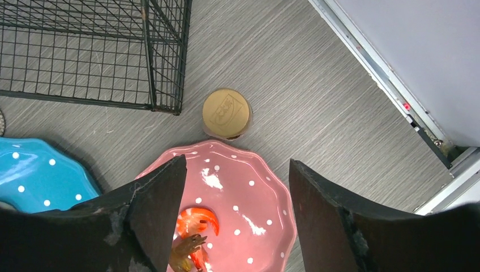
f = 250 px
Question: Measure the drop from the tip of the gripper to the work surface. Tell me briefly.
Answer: To bring its tips level with the work surface, the hand must descend 145 mm.

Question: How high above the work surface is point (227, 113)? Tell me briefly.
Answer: Relative to the work surface, the height of point (227, 113) is 0 mm.

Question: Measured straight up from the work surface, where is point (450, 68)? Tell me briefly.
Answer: Point (450, 68) is 32 mm above the work surface.

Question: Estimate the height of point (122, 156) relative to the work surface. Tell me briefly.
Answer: Measured up from the work surface, point (122, 156) is at 0 mm.

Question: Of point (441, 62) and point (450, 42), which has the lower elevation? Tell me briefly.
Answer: Of point (441, 62) and point (450, 42), point (441, 62) is lower.

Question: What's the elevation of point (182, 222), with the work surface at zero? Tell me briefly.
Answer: Measured up from the work surface, point (182, 222) is at 18 mm.

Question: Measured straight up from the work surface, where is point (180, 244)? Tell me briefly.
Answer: Point (180, 244) is 29 mm above the work surface.

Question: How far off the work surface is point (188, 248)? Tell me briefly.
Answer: Point (188, 248) is 35 mm above the work surface.

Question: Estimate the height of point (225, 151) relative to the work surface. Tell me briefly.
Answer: Measured up from the work surface, point (225, 151) is at 16 mm.

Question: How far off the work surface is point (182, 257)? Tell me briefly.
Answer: Point (182, 257) is 32 mm above the work surface.

